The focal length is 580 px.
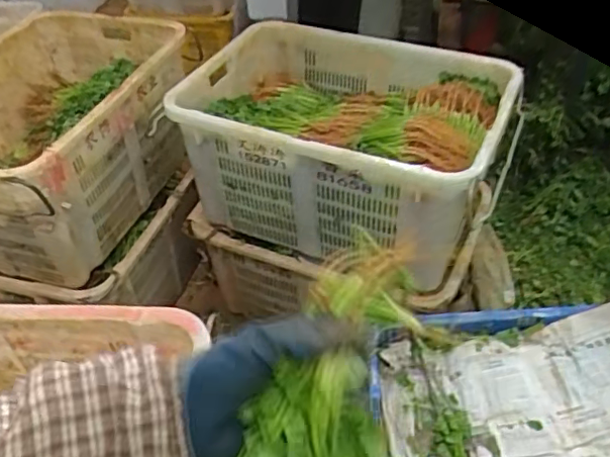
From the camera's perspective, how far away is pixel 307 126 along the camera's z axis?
1221 mm

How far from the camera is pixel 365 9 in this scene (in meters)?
1.579

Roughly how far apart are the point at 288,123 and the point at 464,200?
41.8 centimetres

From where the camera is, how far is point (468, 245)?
1.352 metres

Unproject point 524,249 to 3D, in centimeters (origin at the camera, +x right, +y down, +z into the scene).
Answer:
(65.7, 6.2, 173.9)

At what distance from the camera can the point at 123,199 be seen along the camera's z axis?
1.425m

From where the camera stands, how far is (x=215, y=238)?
148.5 cm

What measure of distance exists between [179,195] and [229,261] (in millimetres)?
249

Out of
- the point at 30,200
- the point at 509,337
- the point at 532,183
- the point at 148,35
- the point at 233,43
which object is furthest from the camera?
the point at 532,183

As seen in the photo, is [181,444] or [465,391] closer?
[181,444]

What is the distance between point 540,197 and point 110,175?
1323 mm

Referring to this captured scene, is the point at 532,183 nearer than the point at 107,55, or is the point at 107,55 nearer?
the point at 107,55

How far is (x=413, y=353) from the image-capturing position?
47.70 inches

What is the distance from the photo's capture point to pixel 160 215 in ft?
5.079

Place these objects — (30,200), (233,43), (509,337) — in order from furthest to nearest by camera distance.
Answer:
(233,43) > (509,337) > (30,200)

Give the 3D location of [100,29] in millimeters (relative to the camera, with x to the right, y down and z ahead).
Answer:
(-567, -550, 1612)

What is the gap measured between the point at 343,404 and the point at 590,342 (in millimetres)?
1047

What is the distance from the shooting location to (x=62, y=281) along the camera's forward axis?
1.322m

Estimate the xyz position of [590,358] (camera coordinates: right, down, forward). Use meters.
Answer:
(0.576, 0.262, 1.175)

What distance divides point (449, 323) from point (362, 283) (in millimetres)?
924

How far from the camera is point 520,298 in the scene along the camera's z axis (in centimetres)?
166.9

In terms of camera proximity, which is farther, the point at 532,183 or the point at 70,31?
the point at 532,183

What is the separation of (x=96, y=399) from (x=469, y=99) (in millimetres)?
1113
